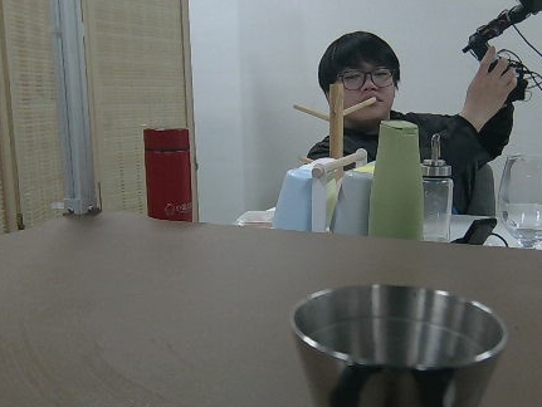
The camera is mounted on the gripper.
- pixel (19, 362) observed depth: 15 in.
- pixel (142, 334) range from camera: 17 in.
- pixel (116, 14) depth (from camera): 67 in.
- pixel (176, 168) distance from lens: 32 in.
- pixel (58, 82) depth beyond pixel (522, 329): 16 in.
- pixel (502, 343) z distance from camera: 5 in.
